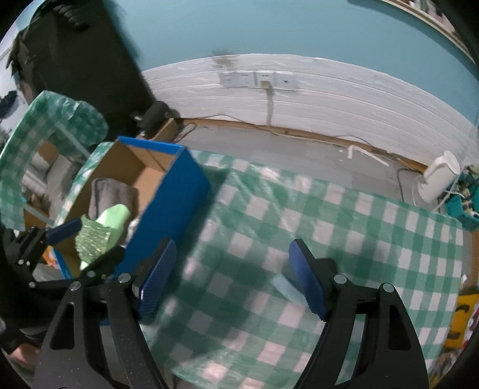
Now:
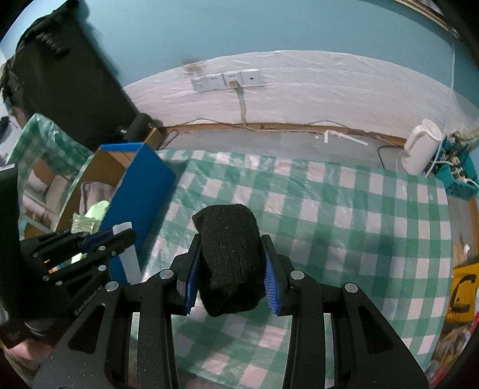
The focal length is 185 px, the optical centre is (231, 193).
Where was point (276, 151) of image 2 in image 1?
[301, 160]
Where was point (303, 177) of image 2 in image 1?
[352, 208]
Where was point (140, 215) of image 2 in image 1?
[169, 230]
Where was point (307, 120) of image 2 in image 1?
[334, 132]
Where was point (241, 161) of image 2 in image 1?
[291, 181]
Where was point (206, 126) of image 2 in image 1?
[227, 123]
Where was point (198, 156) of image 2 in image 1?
[240, 168]
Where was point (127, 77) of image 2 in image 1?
[149, 61]
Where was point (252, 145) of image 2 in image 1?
[278, 151]
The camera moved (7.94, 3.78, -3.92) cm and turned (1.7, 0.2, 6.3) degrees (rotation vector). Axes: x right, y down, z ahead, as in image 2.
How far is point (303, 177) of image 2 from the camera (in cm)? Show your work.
In image 1: (352, 208)
Lens distortion: too large to triangulate
Depth by eye ≈ 29.9 cm
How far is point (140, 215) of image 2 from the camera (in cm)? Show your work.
In image 1: (169, 230)
Lens distortion: too large to triangulate
Depth by eye ≈ 30.9 cm
